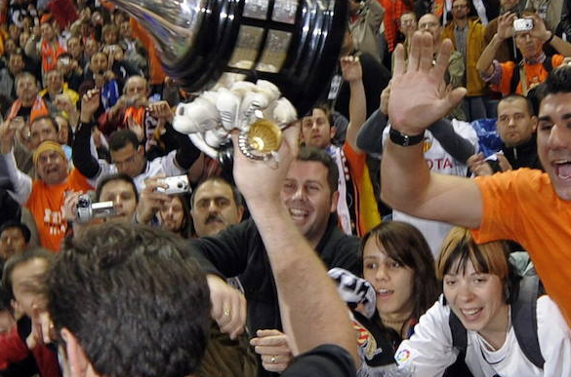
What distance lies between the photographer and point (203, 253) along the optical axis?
3.18m

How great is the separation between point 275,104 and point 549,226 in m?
1.47

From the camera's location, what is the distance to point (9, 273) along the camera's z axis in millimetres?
3665

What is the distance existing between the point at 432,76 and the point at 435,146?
230 centimetres

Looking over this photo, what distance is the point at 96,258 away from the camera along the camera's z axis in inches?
58.8

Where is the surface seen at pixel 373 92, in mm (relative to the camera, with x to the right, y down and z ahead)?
(397, -437, 5062)

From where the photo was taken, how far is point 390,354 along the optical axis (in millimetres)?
3020

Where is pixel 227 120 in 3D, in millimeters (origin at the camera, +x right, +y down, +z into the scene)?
(-82, -98, 1599)

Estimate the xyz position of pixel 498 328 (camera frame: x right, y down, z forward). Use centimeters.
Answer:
(55, 36, 294)

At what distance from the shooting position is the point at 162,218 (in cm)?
441

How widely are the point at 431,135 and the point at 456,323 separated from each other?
1.87 metres

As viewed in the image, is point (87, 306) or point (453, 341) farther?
point (453, 341)

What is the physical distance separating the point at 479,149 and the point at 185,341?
3.77 m

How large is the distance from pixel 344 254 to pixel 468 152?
129cm

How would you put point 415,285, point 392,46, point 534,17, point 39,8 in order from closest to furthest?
point 415,285 → point 534,17 → point 392,46 → point 39,8

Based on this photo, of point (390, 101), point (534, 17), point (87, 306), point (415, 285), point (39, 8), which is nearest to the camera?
point (87, 306)

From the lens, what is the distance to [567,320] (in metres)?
2.92

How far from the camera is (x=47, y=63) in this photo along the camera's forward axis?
10.3 metres

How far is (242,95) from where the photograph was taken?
5.23 ft

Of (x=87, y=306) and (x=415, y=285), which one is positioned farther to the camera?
(x=415, y=285)

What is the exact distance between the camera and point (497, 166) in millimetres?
4812

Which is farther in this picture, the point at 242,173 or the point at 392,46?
the point at 392,46

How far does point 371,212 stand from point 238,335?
2.40 meters
